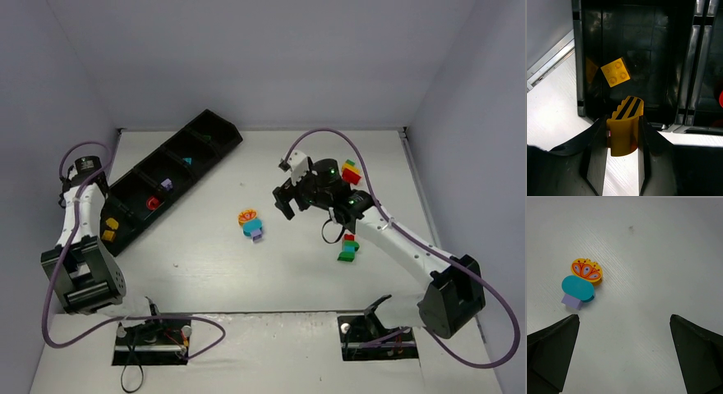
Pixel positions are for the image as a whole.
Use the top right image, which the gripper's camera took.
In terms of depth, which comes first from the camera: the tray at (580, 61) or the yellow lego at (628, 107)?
Looks like the yellow lego.
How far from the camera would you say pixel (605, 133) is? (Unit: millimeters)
Looks like 123 millimeters.
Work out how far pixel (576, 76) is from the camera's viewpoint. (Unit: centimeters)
Looks like 17.2 centimeters.
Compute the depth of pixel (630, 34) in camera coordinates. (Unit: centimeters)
Its depth is about 22.0 centimeters.
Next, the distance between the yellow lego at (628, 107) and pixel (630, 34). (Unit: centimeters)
Around 12.3 centimeters, point to point.
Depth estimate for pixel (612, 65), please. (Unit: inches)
8.7 inches.
